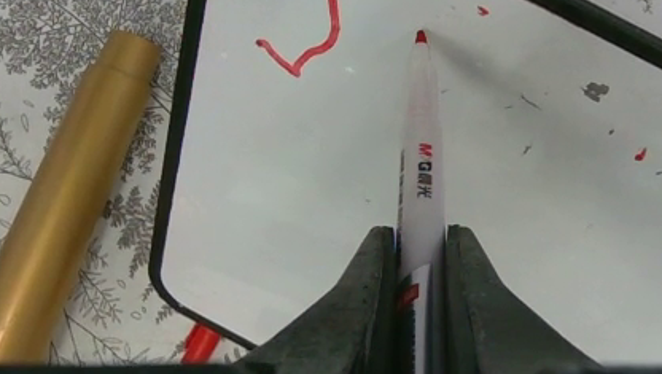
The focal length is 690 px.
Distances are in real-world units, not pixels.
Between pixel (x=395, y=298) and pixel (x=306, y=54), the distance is 105mm.
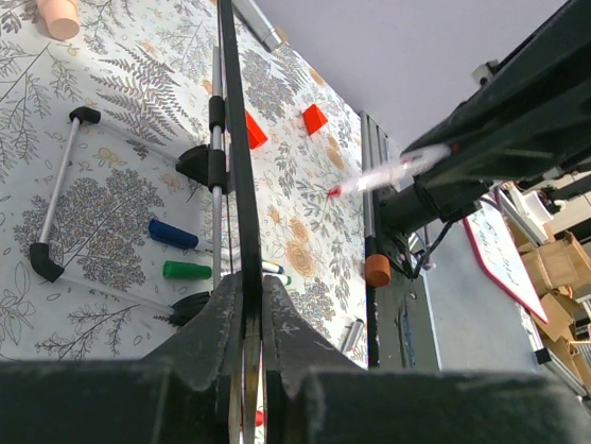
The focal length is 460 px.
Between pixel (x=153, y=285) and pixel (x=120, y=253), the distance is 32mm.
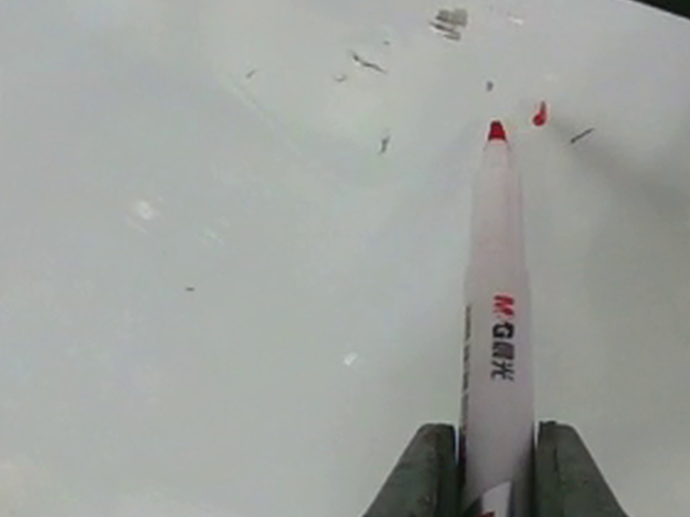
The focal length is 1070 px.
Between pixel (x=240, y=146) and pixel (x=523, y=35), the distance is 62mm.
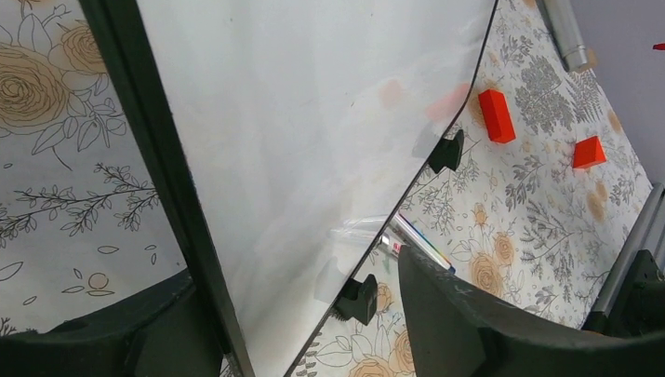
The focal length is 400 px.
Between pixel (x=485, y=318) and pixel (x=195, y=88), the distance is 70mm.
